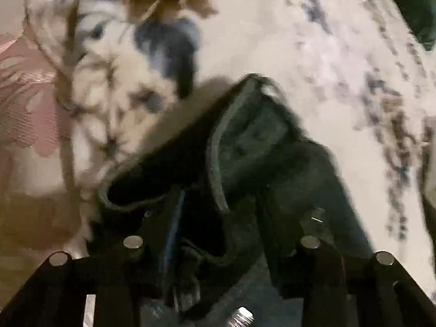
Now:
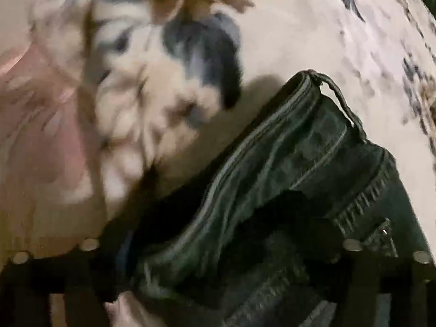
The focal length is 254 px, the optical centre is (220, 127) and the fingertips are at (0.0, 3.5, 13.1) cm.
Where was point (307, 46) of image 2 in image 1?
[262, 52]
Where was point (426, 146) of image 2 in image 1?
[380, 154]
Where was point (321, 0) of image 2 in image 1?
[285, 12]
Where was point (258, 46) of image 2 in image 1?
[215, 49]
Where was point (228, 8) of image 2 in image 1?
[194, 15]
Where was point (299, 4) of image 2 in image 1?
[262, 14]
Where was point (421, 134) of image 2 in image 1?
[376, 143]
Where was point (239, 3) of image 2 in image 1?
[204, 11]
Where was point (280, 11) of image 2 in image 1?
[242, 20]
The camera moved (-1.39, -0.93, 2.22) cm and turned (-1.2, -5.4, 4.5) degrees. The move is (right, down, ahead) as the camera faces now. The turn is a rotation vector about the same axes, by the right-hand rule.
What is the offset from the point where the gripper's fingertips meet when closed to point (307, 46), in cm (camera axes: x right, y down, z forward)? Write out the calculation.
Match in image 1: (262, 52)
Lens distortion: too large to triangulate
Depth ≈ 15.4 cm
Right of the camera ≈ 5.7 cm
Down from the camera ≈ -5.3 cm
From the fingertips = (right, down, depth) − fingertips = (5.7, -5.3, 15.4) − (0.0, 3.5, 13.1) = (5.7, -8.8, 2.3) cm
Would the fingertips close on that exact spot? no
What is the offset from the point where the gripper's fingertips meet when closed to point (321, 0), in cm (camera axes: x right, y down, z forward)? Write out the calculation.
Match in image 1: (285, 12)
Lens distortion: too large to triangulate
Depth ≈ 18.6 cm
Right of the camera ≈ 8.7 cm
Down from the camera ≈ -10.9 cm
From the fingertips = (right, down, depth) − fingertips = (8.7, -10.9, 18.6) − (0.0, 3.5, 13.1) = (8.7, -14.4, 5.5) cm
Would the fingertips close on that exact spot? no
